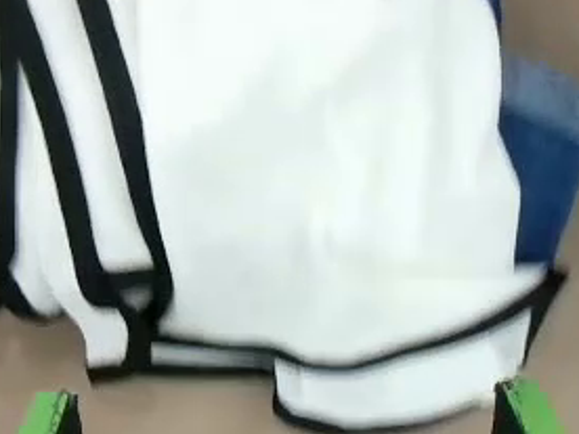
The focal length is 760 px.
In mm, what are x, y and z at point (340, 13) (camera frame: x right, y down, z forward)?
(16, -64, 232)

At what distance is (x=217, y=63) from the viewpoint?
228 millimetres

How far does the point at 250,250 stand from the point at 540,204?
0.128 metres

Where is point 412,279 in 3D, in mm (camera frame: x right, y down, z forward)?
(45, 23, 275)

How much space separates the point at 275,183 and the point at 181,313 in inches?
2.47

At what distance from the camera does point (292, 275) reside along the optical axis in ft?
0.877

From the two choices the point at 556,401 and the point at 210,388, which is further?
the point at 556,401

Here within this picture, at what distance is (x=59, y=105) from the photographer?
0.229m

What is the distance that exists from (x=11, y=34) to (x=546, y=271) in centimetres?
21.9

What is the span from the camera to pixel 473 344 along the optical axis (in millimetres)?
292

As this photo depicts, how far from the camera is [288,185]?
0.250 meters

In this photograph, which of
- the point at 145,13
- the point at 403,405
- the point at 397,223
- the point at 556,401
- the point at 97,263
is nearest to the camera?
the point at 145,13

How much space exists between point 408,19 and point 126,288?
5.10 inches

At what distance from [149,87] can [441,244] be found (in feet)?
0.391

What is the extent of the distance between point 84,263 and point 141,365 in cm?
6.5

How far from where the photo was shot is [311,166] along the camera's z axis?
0.818ft

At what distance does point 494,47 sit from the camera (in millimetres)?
264

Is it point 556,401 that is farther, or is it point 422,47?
point 556,401

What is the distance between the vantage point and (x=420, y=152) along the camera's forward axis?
0.259m

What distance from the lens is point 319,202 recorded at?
25.5 centimetres

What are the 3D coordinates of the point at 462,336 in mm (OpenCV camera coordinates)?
(66, 46, 284)

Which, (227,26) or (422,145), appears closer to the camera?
(227,26)

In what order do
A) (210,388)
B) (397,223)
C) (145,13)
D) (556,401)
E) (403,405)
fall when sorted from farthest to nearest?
(556,401) > (210,388) > (403,405) > (397,223) > (145,13)
